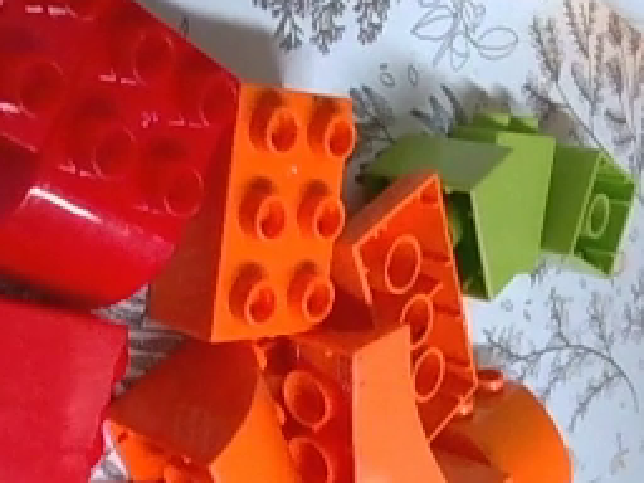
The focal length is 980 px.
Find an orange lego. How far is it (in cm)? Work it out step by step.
Pixel: (250, 272)
Opposite edges: (236, 338), (271, 88)
Size in the image = √((271 - 236)² + (338 - 88)²) = 252 px
True size ≈ 4.7 cm
Depth = focal length · true size / size in the image = 980 · 4.7 / 252 = 18.3 cm
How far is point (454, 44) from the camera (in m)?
0.253
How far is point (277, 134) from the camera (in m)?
0.182
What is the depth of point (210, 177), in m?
0.179
